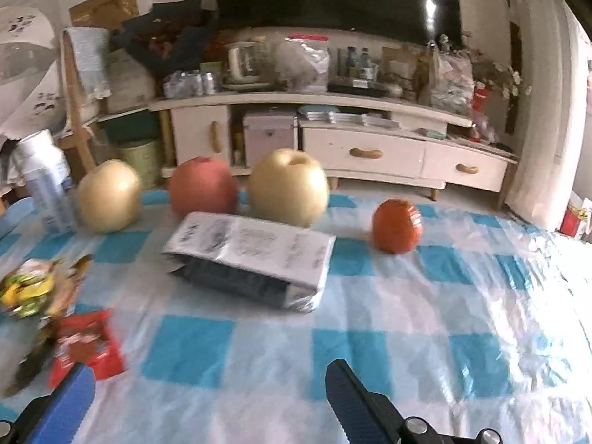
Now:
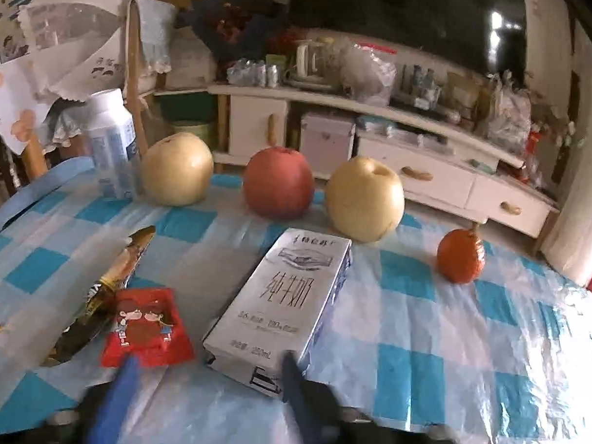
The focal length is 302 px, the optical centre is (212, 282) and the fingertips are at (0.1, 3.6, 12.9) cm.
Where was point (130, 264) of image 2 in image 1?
[72, 293]
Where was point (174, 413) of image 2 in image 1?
[121, 421]
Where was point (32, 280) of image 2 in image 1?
out of view
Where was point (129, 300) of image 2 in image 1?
[69, 326]
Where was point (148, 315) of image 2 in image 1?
[86, 336]
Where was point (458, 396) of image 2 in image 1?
[406, 365]
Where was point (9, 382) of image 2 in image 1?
out of view
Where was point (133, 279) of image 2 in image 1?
[77, 306]
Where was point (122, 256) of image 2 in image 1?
[65, 287]
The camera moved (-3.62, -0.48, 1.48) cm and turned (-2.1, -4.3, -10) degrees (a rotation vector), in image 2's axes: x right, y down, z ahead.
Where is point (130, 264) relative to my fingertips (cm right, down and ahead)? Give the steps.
Match in image 1: (72, 293)
Lens distortion: too large to triangulate
Depth ~ 23.7 cm
Right of the camera ~ -6.6 cm
Down from the camera ~ -1.5 cm
Offset = (right, down, depth) - fingertips = (-6.6, -1.5, 23.7) - (0.1, 3.6, 12.9) = (-6.7, -5.1, 10.8) cm
Is that point where the fingertips would close? no
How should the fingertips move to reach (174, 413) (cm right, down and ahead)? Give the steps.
Match in image 1: (121, 421)
Lens distortion: too large to triangulate
Depth ~ 16.0 cm
Right of the camera ~ -2.2 cm
Down from the camera ~ 7.5 cm
Offset = (right, down, depth) - fingertips = (-2.2, 7.5, 16.0) - (0.1, 3.6, 12.9) = (-2.3, 3.9, 3.1) cm
Is that point where the fingertips would close? no
